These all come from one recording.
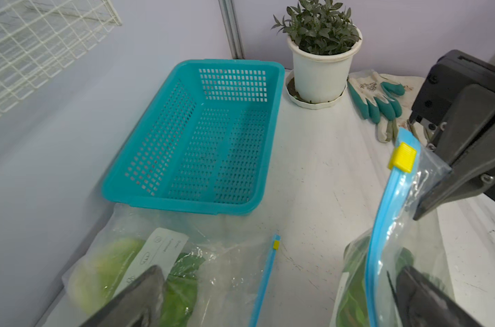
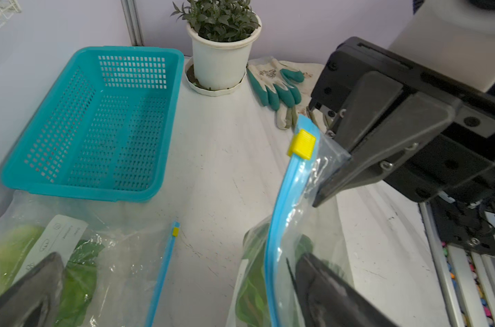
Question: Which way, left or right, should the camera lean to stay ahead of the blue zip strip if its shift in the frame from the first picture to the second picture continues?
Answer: left

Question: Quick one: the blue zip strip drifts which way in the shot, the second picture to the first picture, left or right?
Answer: right

